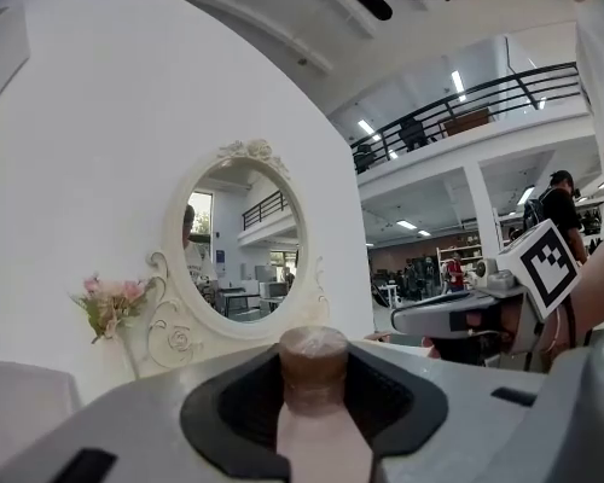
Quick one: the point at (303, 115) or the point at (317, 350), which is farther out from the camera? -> the point at (303, 115)
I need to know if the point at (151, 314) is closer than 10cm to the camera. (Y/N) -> N
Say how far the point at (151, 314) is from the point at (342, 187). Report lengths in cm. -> ~109.9cm
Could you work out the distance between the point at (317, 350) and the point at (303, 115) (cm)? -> ~121.7cm
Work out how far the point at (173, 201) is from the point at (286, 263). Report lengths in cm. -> ~46.0cm
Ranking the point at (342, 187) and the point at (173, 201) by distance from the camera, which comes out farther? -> the point at (342, 187)
